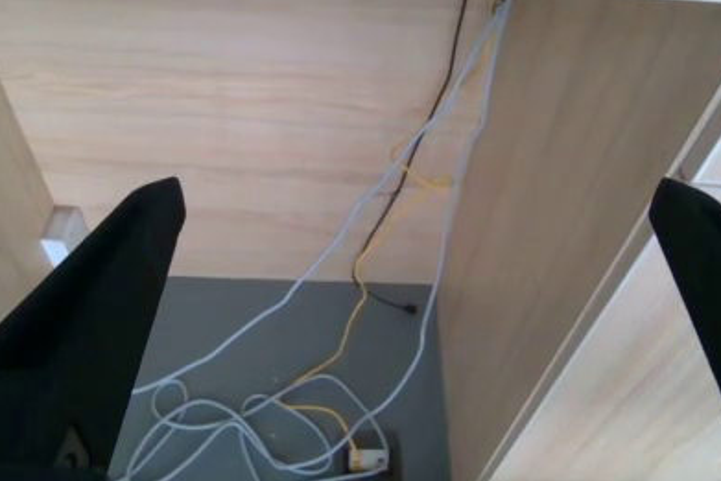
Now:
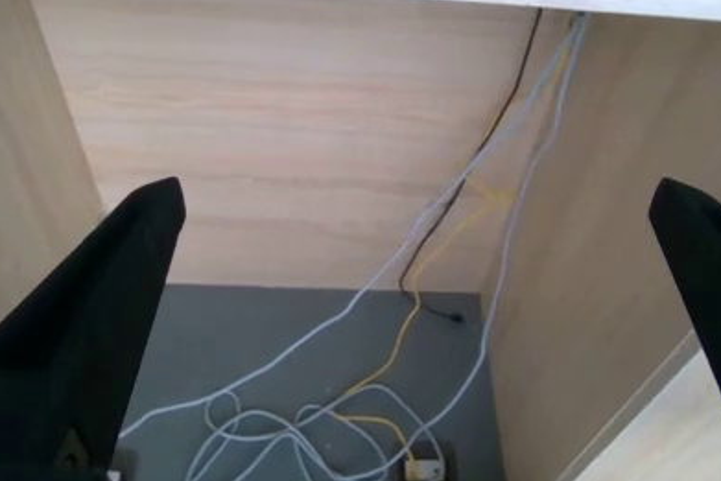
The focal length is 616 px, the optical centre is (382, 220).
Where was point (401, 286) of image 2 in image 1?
[353, 277]
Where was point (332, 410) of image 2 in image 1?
[279, 399]
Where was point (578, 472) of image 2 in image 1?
[500, 460]
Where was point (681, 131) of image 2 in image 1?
[578, 113]
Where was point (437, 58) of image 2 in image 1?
[368, 45]
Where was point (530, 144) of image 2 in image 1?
[468, 133]
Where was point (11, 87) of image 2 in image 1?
out of view
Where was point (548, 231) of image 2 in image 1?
[483, 219]
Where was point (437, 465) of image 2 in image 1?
[382, 454]
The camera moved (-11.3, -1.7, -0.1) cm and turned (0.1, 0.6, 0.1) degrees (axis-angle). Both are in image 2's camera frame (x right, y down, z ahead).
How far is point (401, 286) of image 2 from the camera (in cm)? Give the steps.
Same point in image 1: (353, 277)
Lens distortion: small
Without the rotation = (353, 277) rotated by (-0.1, -0.6, -0.1) degrees = (347, 278)
Disparity in x = 347 − 401 = -54 px
Pixels from centre = 347 − 382 = -35 px
Depth = (focal length × move right − pixels from centre × move ahead) ÷ disparity = (616 × (-11.3) − (-35) × (-0.1)) ÷ (-54) = (-6960.8 − 3.5) ÷ (-54) = -6964.3 ÷ (-54) = 129.0 cm
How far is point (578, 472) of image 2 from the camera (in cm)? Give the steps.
Same point in image 1: (500, 460)
Lens distortion: small
Without the rotation = (500, 460) rotated by (-0.1, -0.6, -0.1) degrees = (494, 461)
Disparity in x = 494 − 578 = -84 px
Pixels from centre = 494 − 382 = 112 px
Depth = (focal length × move right − pixels from centre × move ahead) ÷ disparity = (616 × (-11.3) − 112 × (-0.1)) ÷ (-84) = (-6960.8 − (-11.2)) ÷ (-84) = -6949.6 ÷ (-84) = 82.7 cm
